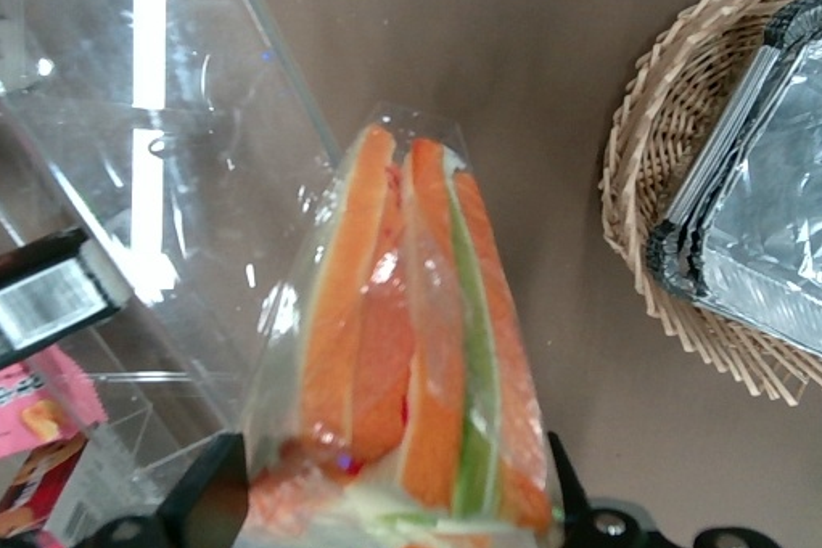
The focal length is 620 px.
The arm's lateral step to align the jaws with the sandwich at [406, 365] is 0.2 inches right.
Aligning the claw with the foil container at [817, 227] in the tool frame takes 9.0 inches right and 1.3 inches up.
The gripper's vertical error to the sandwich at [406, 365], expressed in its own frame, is 1.3 inches up.
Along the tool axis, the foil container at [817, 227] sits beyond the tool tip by 7.9 inches.
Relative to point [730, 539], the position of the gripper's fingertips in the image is higher.
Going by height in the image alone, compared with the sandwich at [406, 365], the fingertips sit lower.
